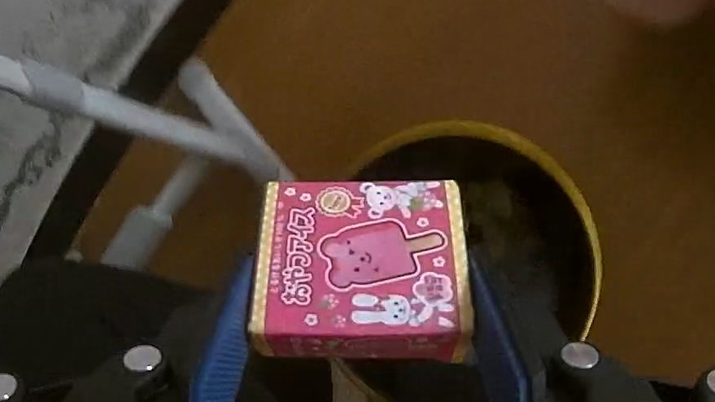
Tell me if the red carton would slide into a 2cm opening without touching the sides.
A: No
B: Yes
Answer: A: No
